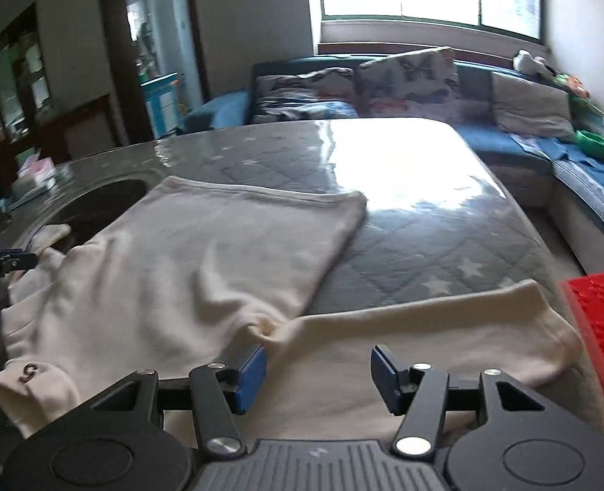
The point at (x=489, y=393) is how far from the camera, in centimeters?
Roughly 6.7 centimeters from the viewpoint.
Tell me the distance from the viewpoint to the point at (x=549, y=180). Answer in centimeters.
I'd estimate 127.9 centimeters.
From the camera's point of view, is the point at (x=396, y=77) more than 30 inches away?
yes
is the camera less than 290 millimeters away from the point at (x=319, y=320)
yes
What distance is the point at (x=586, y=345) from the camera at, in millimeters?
About 160 millimeters.
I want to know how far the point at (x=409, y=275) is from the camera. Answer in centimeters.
It's roughly 24.3 centimeters from the lens.
